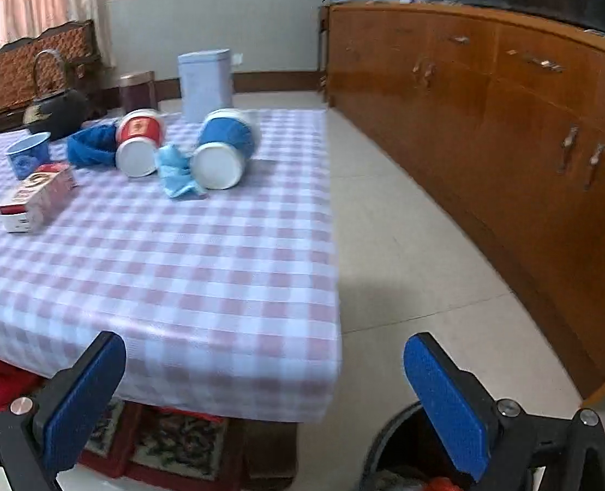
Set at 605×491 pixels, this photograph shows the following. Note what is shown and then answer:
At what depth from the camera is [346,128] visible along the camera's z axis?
6.322 feet

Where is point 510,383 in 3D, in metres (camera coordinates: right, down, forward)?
(0.507, 0.328, 0.641)

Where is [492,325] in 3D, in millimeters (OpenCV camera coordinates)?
(521, 215, 787)

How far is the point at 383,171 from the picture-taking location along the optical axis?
146.3cm

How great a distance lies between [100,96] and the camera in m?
2.154

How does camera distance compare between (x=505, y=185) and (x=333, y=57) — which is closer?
(x=505, y=185)

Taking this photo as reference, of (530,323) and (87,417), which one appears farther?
(530,323)

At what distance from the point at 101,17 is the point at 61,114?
2326 mm

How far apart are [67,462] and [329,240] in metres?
0.248

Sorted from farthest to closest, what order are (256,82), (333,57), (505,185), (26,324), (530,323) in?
1. (256,82)
2. (333,57)
3. (505,185)
4. (530,323)
5. (26,324)

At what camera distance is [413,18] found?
1.091 metres

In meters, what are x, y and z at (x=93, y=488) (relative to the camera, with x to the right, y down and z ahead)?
(-0.365, 0.457, 0.403)

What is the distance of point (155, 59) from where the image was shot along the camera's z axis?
2.214m

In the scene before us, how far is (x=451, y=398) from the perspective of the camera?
0.261 feet

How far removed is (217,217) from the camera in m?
0.304

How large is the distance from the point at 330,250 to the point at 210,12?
2673 mm

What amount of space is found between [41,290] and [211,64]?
435mm

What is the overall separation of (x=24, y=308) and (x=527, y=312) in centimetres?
109.2

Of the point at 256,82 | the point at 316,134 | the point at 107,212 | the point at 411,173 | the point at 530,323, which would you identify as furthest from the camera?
the point at 256,82

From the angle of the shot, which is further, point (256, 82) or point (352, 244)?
point (256, 82)

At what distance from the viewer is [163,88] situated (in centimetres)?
237.7

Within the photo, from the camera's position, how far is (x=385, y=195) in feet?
4.229

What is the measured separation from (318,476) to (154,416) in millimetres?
305
